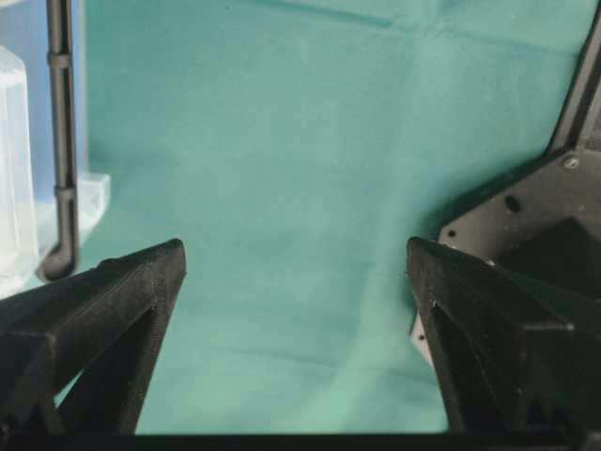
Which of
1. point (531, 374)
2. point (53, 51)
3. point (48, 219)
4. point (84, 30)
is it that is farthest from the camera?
point (84, 30)

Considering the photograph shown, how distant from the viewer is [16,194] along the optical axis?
0.726ft

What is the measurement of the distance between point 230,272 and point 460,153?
6.64 inches

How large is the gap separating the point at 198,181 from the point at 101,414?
0.278 m

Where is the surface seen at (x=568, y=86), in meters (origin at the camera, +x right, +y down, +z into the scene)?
(0.159, -0.086, 0.357)

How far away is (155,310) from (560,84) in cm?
30.4

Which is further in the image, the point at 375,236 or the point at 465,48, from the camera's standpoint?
the point at 375,236

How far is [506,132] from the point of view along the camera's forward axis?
1.213ft

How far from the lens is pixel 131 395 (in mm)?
127

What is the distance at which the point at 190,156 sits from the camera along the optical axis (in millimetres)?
379

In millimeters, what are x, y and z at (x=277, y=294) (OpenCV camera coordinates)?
(-13, 42, 423)

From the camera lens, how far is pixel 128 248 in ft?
1.338

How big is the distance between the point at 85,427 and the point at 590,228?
32.5cm

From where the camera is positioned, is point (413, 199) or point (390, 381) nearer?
point (413, 199)

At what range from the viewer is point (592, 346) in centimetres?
8.6

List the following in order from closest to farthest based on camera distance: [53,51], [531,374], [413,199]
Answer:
1. [531,374]
2. [53,51]
3. [413,199]

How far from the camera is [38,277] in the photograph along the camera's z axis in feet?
0.951

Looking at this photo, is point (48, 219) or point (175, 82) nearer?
point (48, 219)

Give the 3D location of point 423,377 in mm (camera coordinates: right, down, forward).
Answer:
(94, 106, 452)

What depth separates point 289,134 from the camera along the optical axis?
372 mm

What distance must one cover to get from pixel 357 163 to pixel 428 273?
24.6 centimetres

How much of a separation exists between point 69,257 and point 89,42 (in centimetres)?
13.2

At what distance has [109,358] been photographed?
0.418 feet
